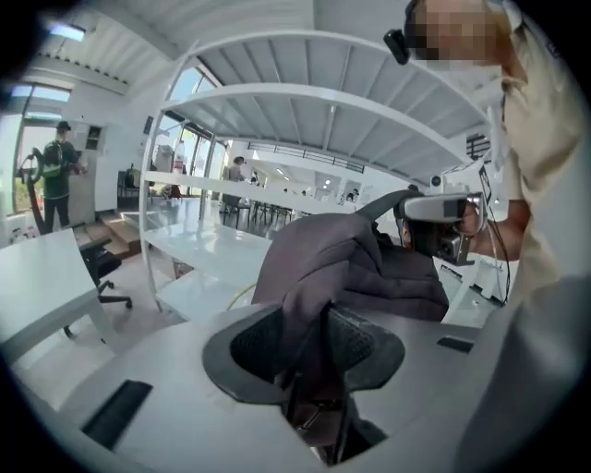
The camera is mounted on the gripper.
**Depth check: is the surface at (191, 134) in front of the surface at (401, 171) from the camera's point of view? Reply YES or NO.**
NO.

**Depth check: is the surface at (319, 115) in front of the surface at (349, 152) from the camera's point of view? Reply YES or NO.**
YES.

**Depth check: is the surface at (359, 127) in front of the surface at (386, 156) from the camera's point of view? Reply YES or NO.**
YES.

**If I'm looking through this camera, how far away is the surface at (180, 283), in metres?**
0.932 meters.

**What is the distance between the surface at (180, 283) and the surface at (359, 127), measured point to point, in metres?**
1.614 meters.

